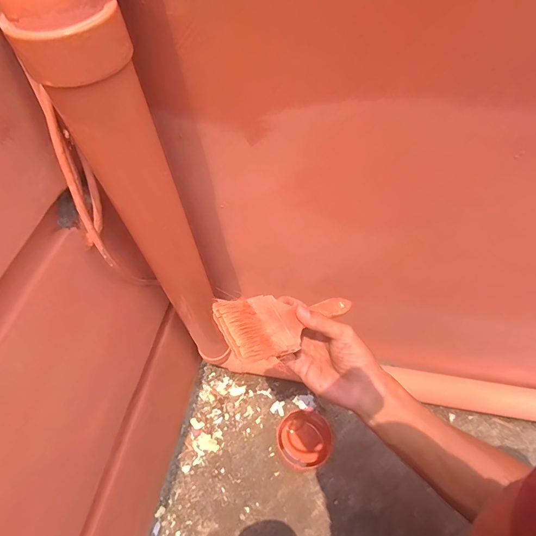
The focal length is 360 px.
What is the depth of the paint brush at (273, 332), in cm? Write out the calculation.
Opposite edges: (213, 318), (351, 307)
Actual size parallel to the image plane ≈ 15.0 cm
Apparent size = √((351 − 213)² + (318 − 307)²) = 138 px
Depth = focal length × actual size / apparent size = 360 × 15.0 / 138 = 39.1 cm
